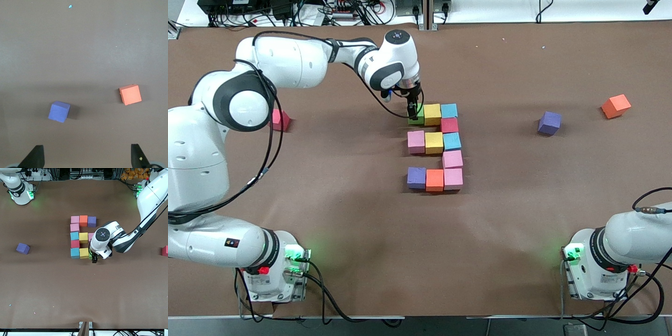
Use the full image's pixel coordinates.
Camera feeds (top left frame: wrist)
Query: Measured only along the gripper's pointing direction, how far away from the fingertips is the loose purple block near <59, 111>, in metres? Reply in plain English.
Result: The forward offset of the loose purple block near <59, 111> from the gripper's fingertips along the tool axis is 0.381 m.
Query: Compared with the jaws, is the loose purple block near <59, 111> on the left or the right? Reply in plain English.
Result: To reach the loose purple block near <59, 111>, the hand has to go left.
